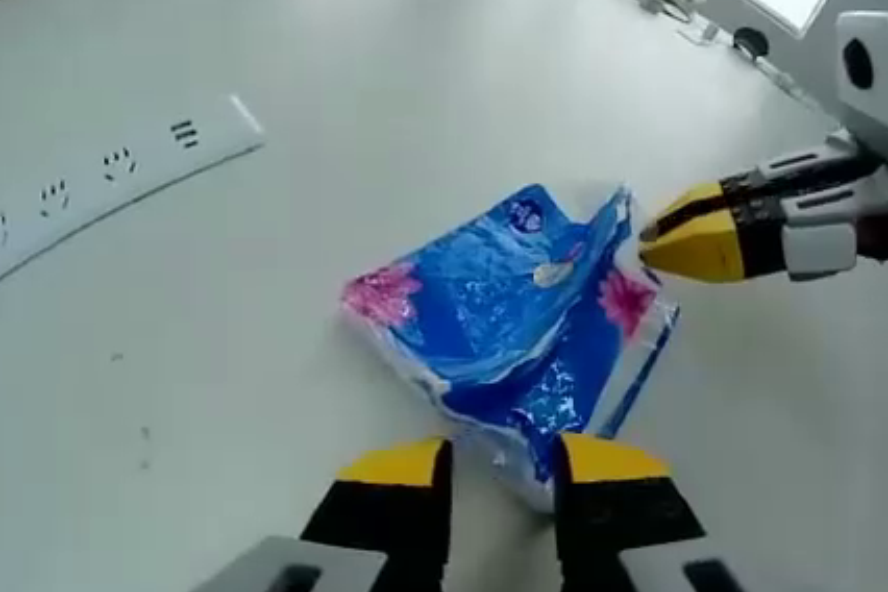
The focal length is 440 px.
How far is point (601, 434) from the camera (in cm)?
15.6
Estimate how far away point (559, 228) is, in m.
0.22
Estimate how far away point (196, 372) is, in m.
0.12
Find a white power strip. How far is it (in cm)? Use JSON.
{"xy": [159, 155], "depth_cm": 17.1}
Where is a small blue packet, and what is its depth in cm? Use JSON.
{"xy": [528, 322], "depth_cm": 15.6}
